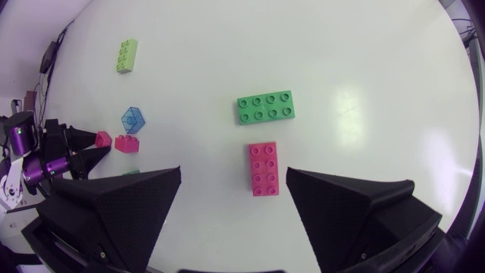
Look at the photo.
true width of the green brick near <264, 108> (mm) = 31
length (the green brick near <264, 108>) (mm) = 63
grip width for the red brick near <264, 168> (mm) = 31
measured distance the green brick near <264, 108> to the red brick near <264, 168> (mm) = 68
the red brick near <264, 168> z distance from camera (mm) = 189
